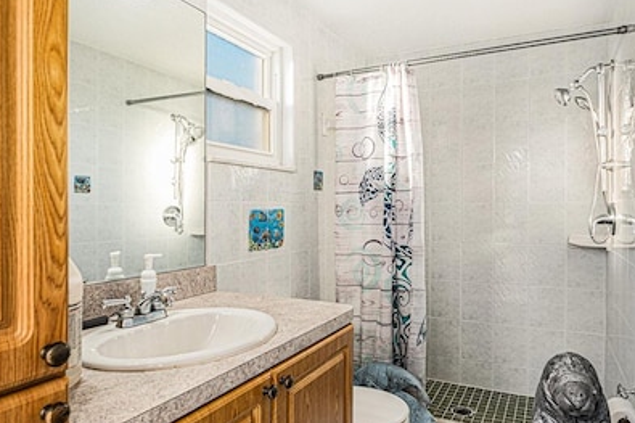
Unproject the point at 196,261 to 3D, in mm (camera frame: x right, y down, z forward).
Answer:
(-466, 192, 1832)

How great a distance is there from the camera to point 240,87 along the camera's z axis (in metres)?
2.14

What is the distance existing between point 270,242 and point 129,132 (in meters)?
0.88

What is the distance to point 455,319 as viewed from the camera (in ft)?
10.0

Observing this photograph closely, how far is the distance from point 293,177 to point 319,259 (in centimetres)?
51

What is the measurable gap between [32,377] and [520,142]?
9.27 ft

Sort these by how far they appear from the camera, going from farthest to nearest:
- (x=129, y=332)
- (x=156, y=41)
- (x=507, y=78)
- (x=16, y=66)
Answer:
(x=507, y=78) → (x=156, y=41) → (x=129, y=332) → (x=16, y=66)

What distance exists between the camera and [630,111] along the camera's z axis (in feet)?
5.54

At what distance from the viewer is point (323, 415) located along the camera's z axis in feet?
4.62

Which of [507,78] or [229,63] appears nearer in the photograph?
[229,63]

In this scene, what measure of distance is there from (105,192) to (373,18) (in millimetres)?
1829

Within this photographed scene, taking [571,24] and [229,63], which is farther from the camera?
[571,24]

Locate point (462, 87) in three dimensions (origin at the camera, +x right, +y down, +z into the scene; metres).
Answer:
(0.96, -0.82, 3.00)

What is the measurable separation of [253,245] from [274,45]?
103 centimetres

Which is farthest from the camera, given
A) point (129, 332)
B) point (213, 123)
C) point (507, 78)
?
point (507, 78)

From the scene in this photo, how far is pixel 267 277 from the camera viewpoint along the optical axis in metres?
2.22

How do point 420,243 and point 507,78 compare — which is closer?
point 420,243

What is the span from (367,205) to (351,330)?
97 centimetres

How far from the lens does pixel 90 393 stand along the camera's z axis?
0.89 meters

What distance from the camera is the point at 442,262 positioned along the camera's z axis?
3088mm

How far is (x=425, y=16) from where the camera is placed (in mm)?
2590

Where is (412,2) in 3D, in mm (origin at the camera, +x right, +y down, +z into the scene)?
(507, -1112, 2405)

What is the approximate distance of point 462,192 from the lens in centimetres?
302
